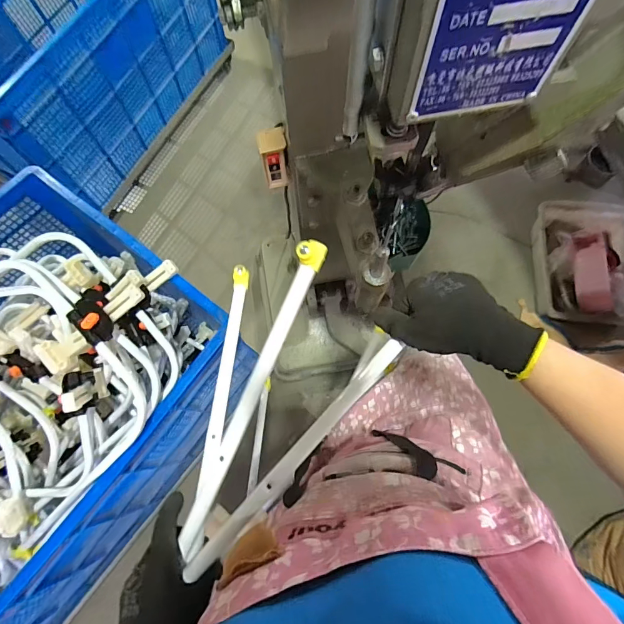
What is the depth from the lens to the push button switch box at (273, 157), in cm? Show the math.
Edges: (268, 128), (279, 187)
Physical span parallel to the image plane ≈ 10.9 cm
Span in the image = sqrt((279 - 268)^2 + (187 - 128)^2) = 60 px
Focal length ≈ 390 px
Depth = focal length * physical span / span in the image = 390 * 10.9 / 60 = 70.8 cm
